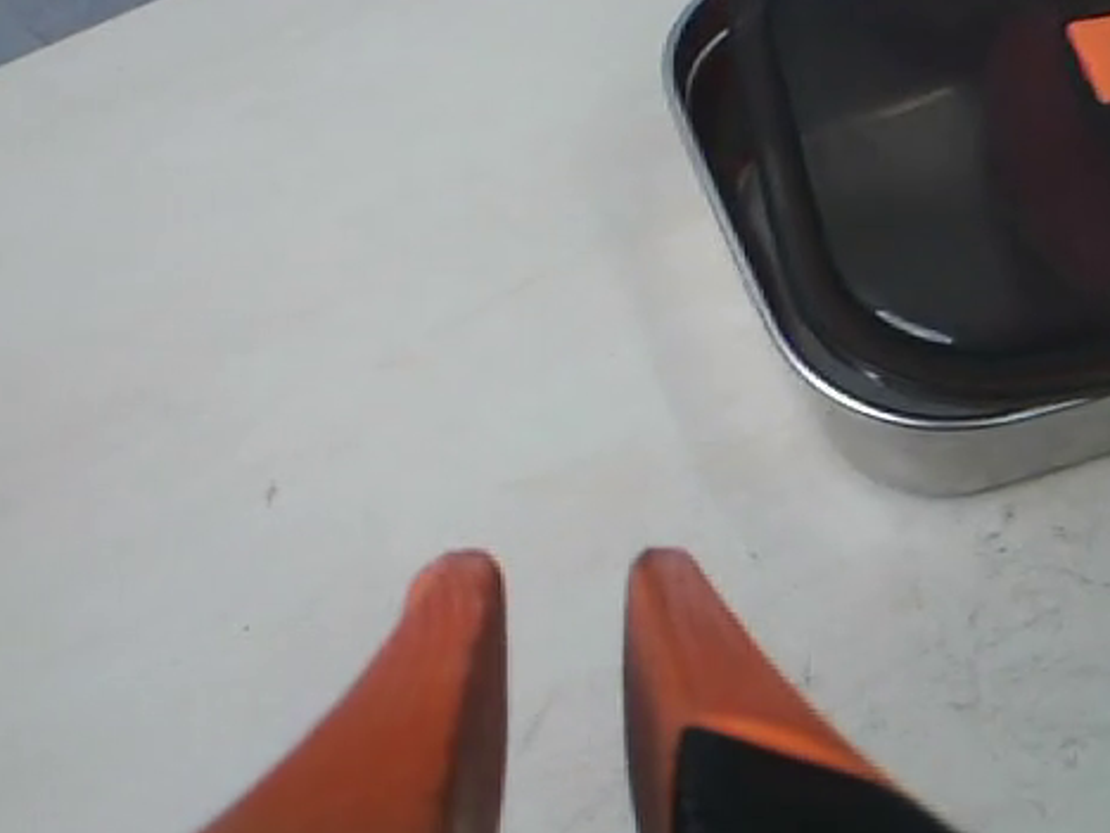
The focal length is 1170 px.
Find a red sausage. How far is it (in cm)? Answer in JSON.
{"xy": [1056, 145], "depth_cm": 25.2}
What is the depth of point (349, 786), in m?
0.076
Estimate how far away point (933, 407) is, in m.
0.239
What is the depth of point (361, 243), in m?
0.383
